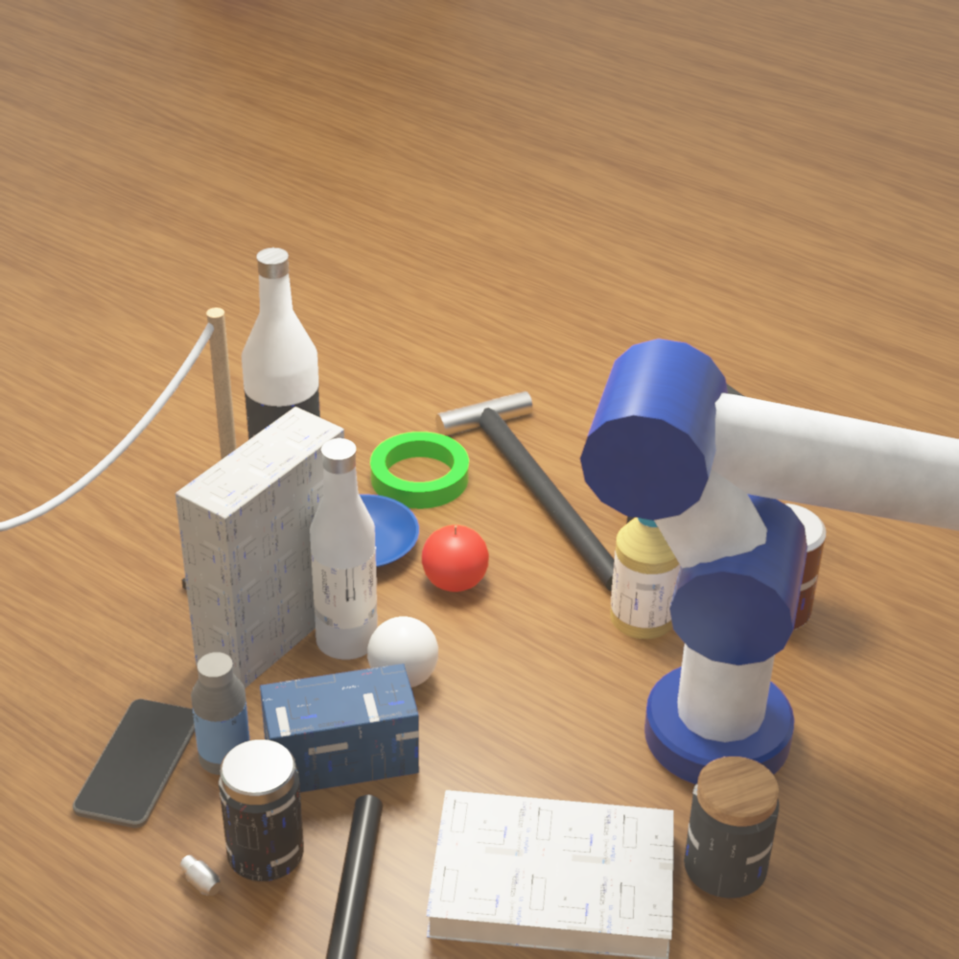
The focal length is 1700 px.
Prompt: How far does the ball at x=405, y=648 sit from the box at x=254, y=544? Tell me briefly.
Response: Around 0.17 meters, point to point.

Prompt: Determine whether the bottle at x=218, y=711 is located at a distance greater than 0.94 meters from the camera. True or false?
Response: true

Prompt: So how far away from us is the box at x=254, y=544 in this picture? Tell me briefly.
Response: Close to 1.53 meters.

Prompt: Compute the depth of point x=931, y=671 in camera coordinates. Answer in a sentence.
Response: It's 1.64 meters away.

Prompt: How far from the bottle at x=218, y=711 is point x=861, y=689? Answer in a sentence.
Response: They're about 0.61 meters apart.

